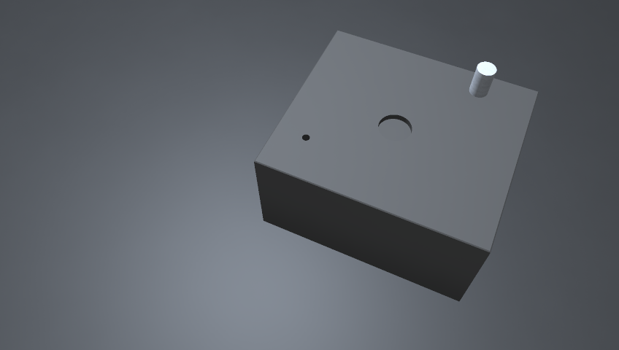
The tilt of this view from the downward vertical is 34 degrees.
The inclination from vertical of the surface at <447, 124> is 90 degrees.
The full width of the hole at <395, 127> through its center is 0.02 metres.
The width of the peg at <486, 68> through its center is 0.01 metres.
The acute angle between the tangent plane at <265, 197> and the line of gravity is 0 degrees.
